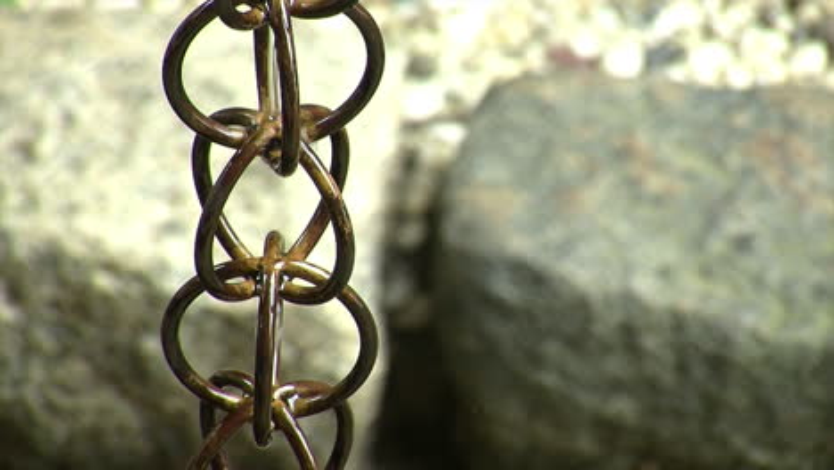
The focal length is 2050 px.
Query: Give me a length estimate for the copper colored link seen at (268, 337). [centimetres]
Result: 4.4 centimetres
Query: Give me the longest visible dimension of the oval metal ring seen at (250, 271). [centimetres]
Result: 4.6 centimetres
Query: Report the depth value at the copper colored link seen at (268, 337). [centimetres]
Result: 42.0 centimetres
